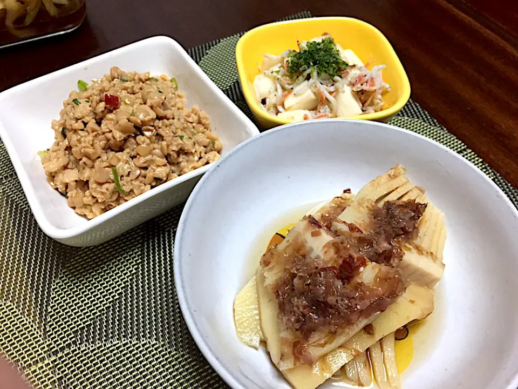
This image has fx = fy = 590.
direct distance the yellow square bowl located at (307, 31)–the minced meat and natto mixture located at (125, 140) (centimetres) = 16
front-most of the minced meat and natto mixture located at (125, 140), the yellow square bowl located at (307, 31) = minced meat and natto mixture
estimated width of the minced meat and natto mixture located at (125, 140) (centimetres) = 9
